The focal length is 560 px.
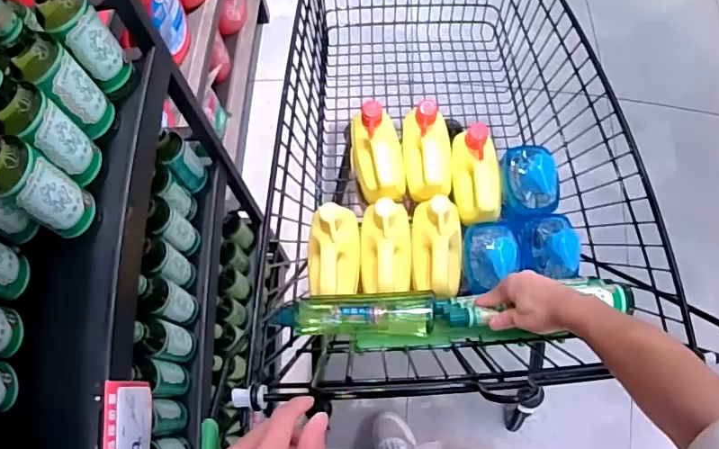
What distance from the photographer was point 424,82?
1041 mm

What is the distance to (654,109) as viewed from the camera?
1.524m

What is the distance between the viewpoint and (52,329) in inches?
17.39

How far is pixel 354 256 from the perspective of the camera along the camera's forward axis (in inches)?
31.55

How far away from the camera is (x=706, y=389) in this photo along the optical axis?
32.5cm

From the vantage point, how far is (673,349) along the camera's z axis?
372mm

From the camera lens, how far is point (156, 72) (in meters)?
0.512

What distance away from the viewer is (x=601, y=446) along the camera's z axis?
125.2 cm
